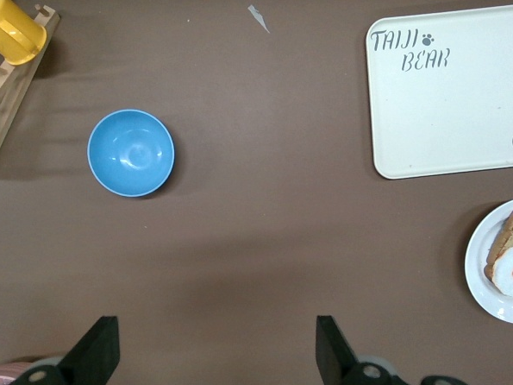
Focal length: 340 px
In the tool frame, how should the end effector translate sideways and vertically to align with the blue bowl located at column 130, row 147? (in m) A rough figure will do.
left: 0.17 meters; up: 0.11 meters
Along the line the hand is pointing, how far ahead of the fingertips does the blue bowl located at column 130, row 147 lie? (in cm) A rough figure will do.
40 centimeters
